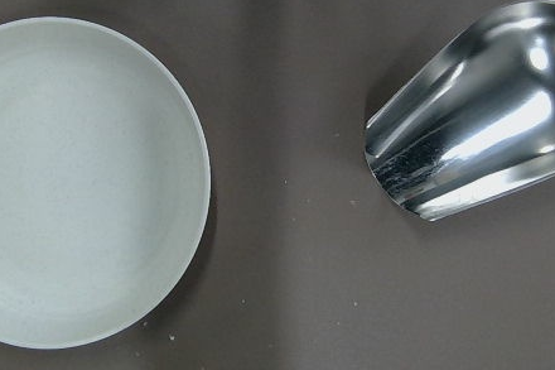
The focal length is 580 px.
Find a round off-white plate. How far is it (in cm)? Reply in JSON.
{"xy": [49, 179], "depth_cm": 37.3}
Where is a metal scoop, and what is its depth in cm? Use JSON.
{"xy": [500, 105], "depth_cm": 33.6}
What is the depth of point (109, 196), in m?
0.370
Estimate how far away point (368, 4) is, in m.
0.363
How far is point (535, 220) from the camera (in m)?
0.354
